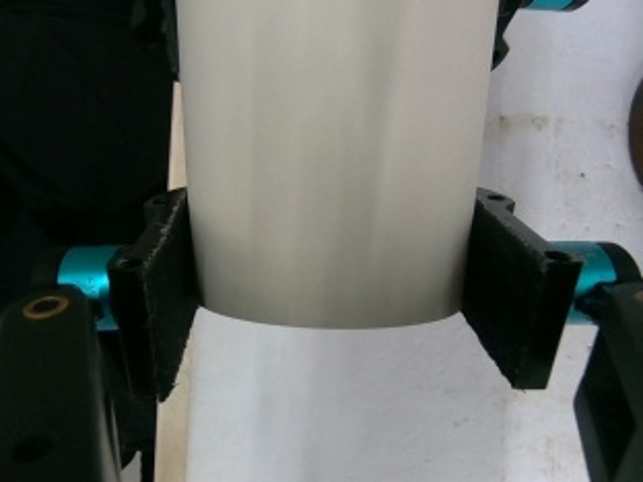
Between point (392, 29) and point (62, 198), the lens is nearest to point (392, 29).
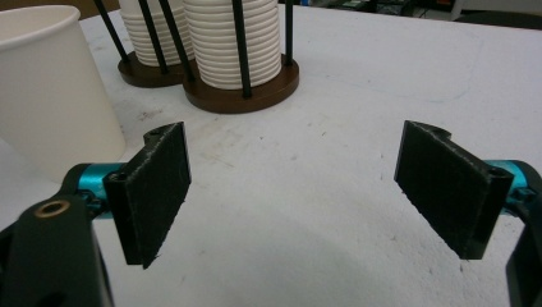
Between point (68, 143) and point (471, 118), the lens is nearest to point (68, 143).
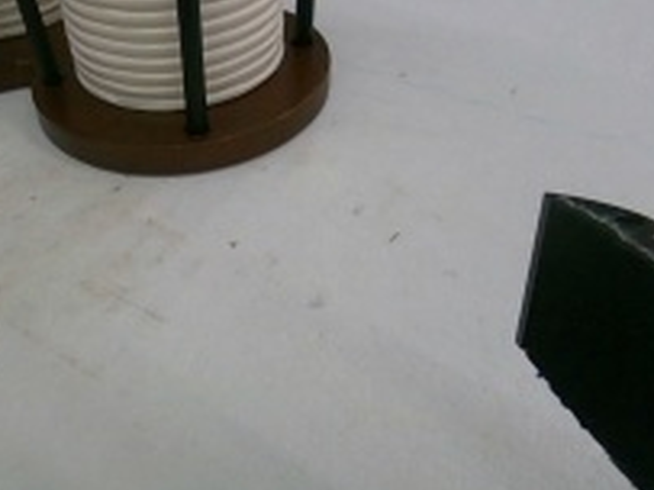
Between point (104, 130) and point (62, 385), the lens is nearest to point (62, 385).
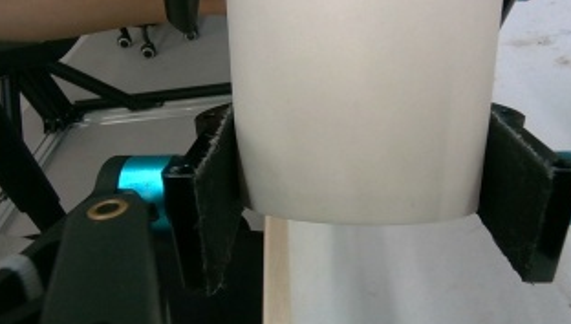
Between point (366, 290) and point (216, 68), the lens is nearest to point (366, 290).
